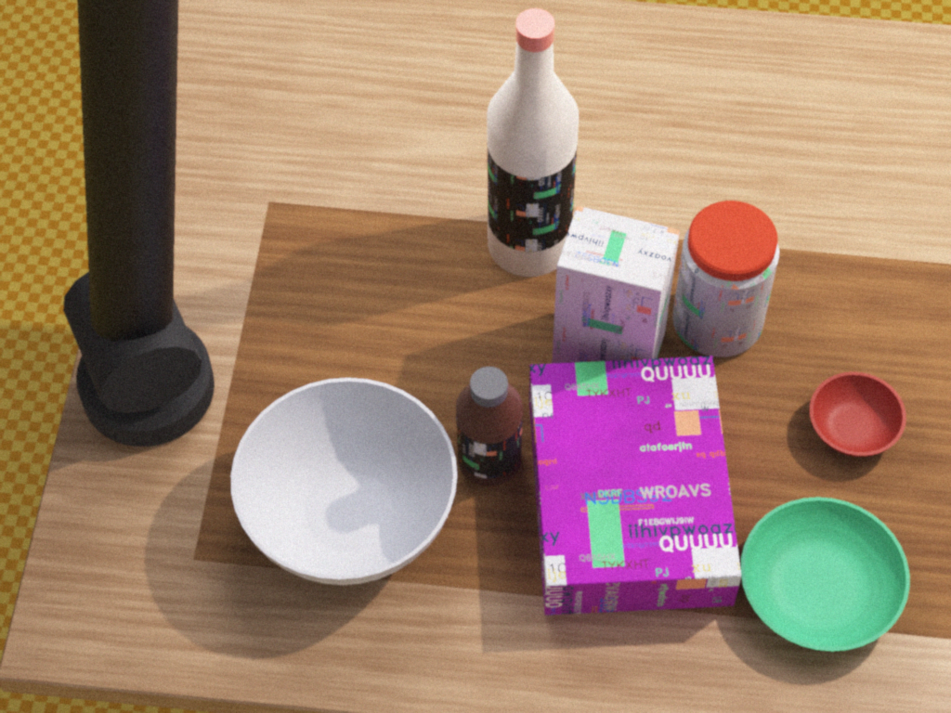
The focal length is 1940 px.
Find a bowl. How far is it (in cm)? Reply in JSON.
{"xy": [857, 414], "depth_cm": 166.6}
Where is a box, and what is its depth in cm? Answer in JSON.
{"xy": [612, 289], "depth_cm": 156.9}
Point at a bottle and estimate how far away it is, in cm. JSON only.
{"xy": [531, 156], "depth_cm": 159.2}
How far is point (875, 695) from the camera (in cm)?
153.9
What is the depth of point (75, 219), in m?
2.64
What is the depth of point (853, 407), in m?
1.67
